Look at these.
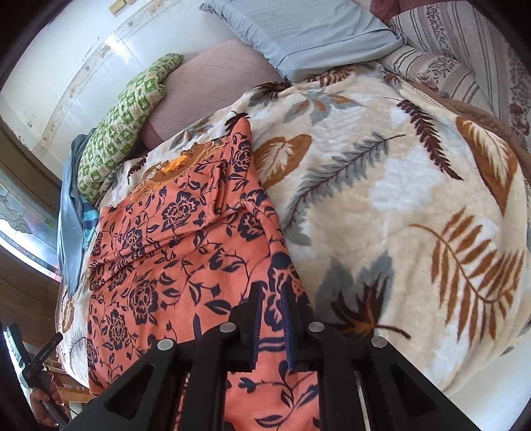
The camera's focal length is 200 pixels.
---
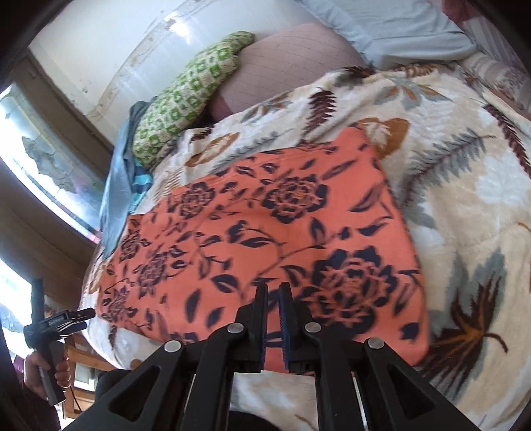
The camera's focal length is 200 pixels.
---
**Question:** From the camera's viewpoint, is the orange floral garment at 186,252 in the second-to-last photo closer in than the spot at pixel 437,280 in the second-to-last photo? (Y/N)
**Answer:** N

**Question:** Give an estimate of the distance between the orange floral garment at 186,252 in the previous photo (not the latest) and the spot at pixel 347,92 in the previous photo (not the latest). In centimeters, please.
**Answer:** 44.2

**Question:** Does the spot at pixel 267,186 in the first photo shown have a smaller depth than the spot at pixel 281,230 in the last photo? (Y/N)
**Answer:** N

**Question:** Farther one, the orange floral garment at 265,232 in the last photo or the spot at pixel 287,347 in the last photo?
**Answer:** orange floral garment at 265,232 in the last photo

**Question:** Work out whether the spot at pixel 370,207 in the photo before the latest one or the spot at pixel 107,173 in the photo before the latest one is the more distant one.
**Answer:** spot at pixel 107,173 in the photo before the latest one

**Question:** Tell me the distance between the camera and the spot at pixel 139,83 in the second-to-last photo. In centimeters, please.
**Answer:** 39.6

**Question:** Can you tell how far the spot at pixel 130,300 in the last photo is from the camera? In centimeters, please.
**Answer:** 23.3

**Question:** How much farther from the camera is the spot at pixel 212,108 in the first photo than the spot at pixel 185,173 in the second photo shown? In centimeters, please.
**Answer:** 8.8

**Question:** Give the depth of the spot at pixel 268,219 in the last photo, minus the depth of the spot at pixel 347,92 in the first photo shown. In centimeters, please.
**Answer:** -12.2

